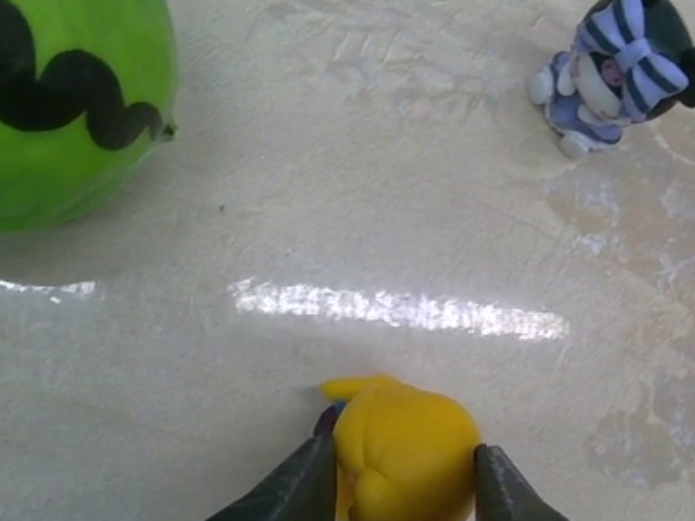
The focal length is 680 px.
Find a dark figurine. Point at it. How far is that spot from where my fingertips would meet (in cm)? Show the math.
Where the fingertips would meet: at (404, 459), depth ≈ 14.8 cm
Dark figurine: at (633, 63), depth ≈ 17.8 cm
Forward = object depth - fingertip depth = 17.8 - 14.8 = 3.0 cm
Right of the fingertips ≈ 5.9 cm
Down from the fingertips ≈ -10.0 cm
Distance = √(forward² + right² + down²) = √(3.0² + 5.9² + (-10.0)²) = 12.0 cm
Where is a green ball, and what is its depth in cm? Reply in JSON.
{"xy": [26, 47], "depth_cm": 10.9}
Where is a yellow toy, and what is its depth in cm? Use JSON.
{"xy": [405, 441], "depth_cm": 14.0}
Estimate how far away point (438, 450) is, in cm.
14.1
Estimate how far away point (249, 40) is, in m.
0.191
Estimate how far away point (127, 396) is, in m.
0.176
